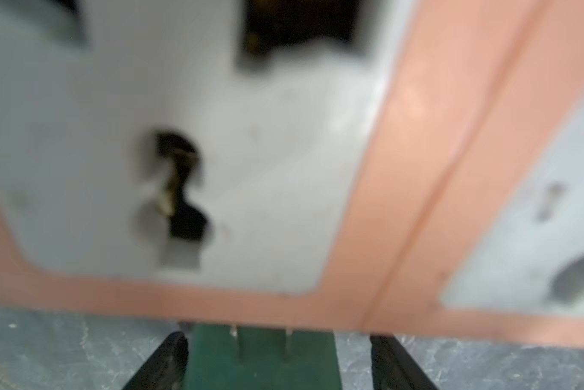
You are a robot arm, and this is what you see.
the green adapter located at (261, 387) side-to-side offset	left 0.2 inches
